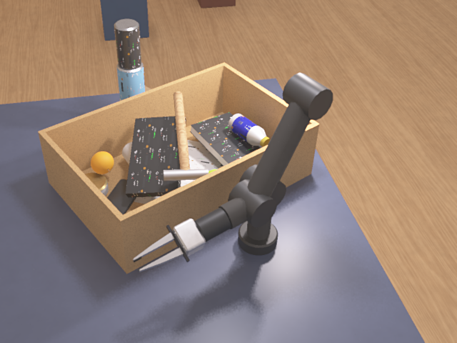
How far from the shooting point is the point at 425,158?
9.158 ft

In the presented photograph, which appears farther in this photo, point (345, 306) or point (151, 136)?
point (151, 136)

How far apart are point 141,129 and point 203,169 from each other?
23.1 centimetres

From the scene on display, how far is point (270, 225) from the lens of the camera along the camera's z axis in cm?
143.2

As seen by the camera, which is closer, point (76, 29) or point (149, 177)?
point (149, 177)

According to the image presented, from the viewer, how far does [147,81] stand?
10.659 feet

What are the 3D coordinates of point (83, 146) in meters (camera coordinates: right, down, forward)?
(-0.389, -0.066, 1.575)

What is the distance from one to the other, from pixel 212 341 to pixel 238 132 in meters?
0.629

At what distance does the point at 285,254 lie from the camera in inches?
55.38

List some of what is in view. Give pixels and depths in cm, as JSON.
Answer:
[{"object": "bottle", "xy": [248, 131], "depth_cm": 161.2}, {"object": "hammer", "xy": [182, 147], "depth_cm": 148.1}]

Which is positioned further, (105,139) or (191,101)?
(191,101)

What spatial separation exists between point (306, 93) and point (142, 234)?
474 mm

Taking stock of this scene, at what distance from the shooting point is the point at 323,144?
2.848m

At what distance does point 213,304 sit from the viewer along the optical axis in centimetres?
128.8

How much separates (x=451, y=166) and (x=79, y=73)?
6.665 feet

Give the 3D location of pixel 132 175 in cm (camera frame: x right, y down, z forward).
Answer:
(-24.7, 1.0, 150.2)

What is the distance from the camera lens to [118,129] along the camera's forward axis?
162.3 cm

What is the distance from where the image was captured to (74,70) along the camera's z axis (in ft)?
10.868
